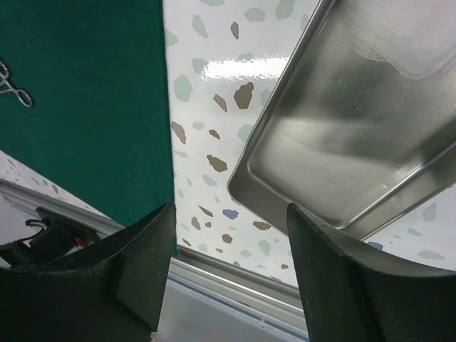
- Holding the scissors seen at (23,95) in place, does the gripper have to shift left to align with it horizontally? Format: JSON
- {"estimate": true}
- Which way, closer to the camera or farther from it, must the tray seen at (352,140) be carried to arrive at the scissors seen at (23,95)? Format: JSON
- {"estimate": "farther"}
- gripper needs to line up with the tray seen at (352,140). which way should it move sideways, left or right? Format: JSON
- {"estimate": "right"}
